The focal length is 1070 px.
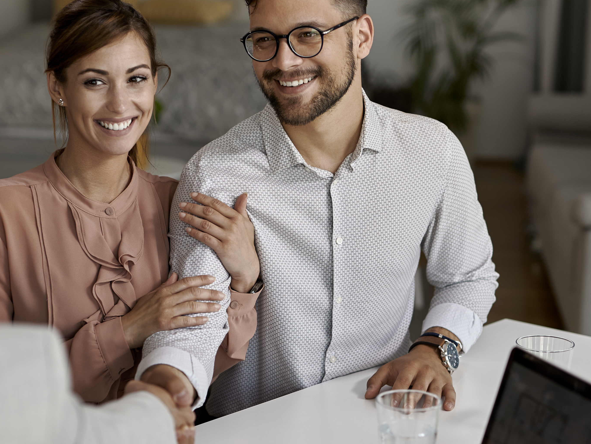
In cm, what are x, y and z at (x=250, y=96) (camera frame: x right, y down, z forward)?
(-22, -60, 520)

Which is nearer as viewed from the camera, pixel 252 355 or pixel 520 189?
pixel 252 355

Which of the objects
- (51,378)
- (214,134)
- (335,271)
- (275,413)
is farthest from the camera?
(214,134)

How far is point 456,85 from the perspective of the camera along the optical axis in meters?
6.61

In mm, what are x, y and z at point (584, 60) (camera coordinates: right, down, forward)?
(1669, -930, 6214)

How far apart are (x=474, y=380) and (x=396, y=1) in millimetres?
5700

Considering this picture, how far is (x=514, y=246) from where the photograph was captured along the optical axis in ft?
16.9

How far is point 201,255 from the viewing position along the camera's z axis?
1.72 metres

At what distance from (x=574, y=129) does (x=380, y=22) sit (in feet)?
6.93

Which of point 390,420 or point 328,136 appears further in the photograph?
point 328,136

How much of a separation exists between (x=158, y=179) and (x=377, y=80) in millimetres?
5018

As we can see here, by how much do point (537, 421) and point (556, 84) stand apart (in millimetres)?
5501

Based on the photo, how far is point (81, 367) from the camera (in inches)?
64.7

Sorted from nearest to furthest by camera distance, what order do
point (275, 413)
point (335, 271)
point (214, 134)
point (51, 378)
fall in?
point (51, 378), point (275, 413), point (335, 271), point (214, 134)

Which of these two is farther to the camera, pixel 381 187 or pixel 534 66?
pixel 534 66

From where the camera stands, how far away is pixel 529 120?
5767 mm

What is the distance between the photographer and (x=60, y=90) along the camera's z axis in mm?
1750

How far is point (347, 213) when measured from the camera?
6.11 feet

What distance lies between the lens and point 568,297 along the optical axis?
3746 millimetres

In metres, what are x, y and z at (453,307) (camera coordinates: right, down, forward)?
(0.27, 0.14, 1.80)

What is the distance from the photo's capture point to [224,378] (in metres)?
1.96

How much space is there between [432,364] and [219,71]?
378cm

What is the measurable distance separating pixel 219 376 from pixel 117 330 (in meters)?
0.37
